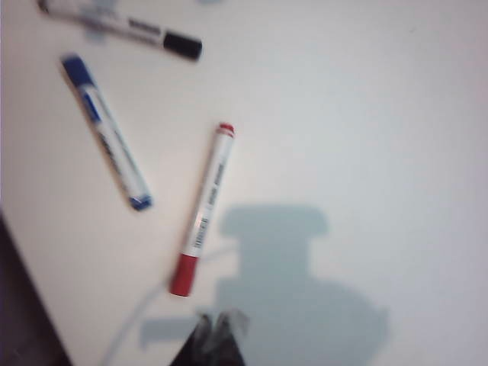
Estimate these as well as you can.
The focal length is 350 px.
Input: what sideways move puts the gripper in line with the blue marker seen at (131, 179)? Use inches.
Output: Left: 3.5 inches.
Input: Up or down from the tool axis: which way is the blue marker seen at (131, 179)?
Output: Down.
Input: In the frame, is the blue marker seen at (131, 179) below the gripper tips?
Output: No.
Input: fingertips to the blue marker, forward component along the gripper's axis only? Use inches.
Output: 6.9 inches.
